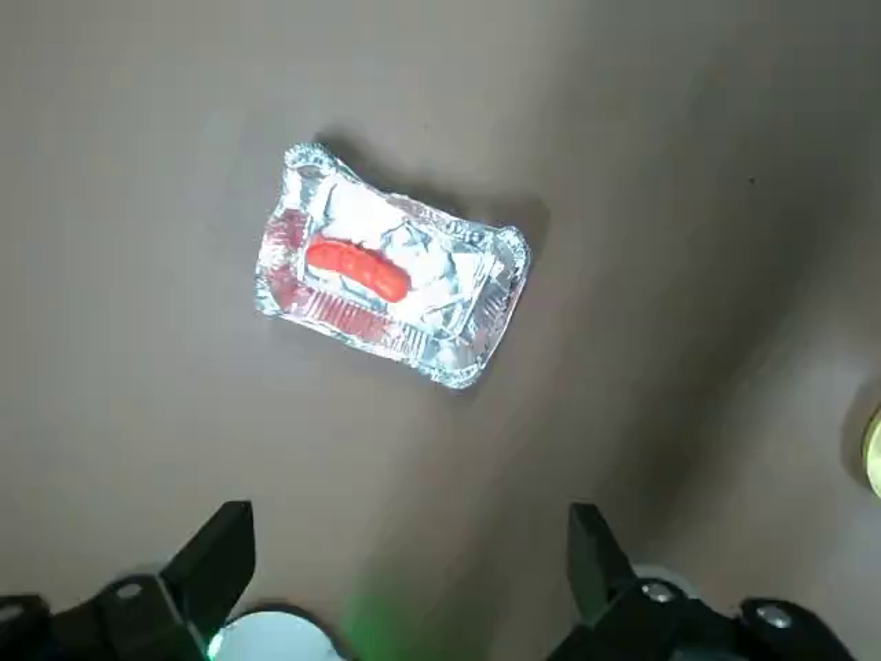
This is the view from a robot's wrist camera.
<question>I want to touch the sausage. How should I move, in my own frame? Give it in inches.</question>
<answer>left 3.7in; up 3.3in; forward 13.8in</answer>
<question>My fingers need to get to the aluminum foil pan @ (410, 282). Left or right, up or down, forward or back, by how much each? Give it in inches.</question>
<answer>left 1.1in; up 2.3in; forward 14.2in</answer>
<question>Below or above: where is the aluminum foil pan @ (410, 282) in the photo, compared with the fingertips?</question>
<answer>above</answer>
